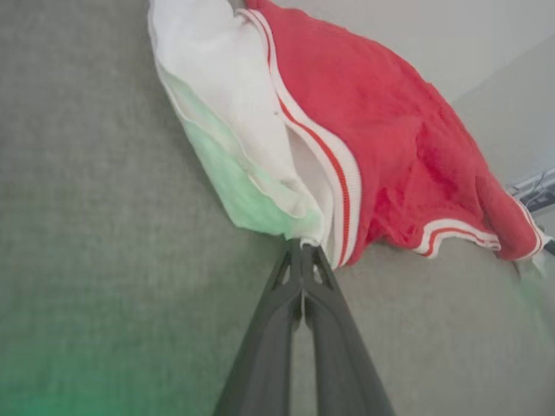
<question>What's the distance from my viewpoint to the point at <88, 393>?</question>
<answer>Roughly 7.8 cm from the viewpoint.</answer>
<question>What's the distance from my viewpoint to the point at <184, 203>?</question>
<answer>Roughly 12.1 cm from the viewpoint.</answer>
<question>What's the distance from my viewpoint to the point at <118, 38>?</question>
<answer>Roughly 14.5 cm from the viewpoint.</answer>
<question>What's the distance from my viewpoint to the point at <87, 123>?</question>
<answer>Roughly 11.4 cm from the viewpoint.</answer>
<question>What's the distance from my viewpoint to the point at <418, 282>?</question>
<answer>Roughly 19.9 cm from the viewpoint.</answer>
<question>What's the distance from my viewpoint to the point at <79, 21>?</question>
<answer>Roughly 13.7 cm from the viewpoint.</answer>
